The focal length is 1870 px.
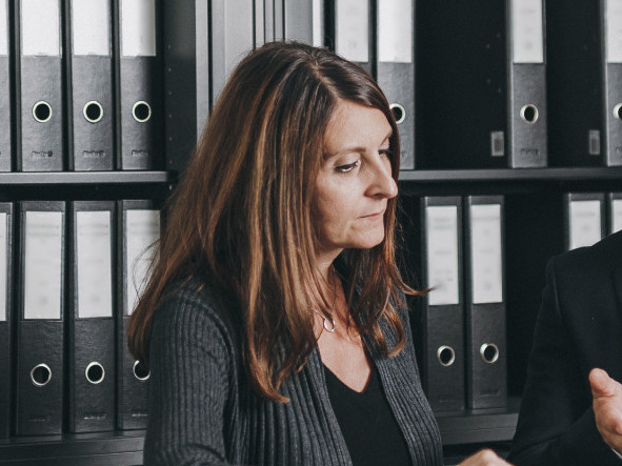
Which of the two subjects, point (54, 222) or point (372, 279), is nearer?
point (372, 279)

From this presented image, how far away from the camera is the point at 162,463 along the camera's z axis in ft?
5.56

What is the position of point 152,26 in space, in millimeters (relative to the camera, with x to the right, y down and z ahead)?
(-203, -265, 2414)

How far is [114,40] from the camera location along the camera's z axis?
2.38 metres

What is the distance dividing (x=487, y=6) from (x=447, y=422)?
580mm

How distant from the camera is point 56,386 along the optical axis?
236 centimetres

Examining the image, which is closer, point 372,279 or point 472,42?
point 372,279

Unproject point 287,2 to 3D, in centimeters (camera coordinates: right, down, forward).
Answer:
(-3, -30, 243)

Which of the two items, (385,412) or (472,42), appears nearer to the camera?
(385,412)

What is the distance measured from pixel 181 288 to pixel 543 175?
888 mm

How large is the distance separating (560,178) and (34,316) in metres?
0.75

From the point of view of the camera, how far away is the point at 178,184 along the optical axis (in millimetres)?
2213

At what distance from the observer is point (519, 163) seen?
2576 mm

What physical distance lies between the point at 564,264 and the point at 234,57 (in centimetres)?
52

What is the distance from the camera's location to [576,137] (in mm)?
2633

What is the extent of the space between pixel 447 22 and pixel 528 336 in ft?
1.51

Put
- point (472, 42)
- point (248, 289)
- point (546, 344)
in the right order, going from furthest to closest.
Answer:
1. point (472, 42)
2. point (546, 344)
3. point (248, 289)

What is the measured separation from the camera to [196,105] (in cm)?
235

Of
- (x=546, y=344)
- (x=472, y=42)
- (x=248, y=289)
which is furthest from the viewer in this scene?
(x=472, y=42)

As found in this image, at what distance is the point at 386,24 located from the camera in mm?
2515

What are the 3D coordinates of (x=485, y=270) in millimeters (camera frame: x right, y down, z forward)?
(242, 52, 2578)

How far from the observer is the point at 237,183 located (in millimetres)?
1869

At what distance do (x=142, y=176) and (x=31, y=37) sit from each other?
22 cm
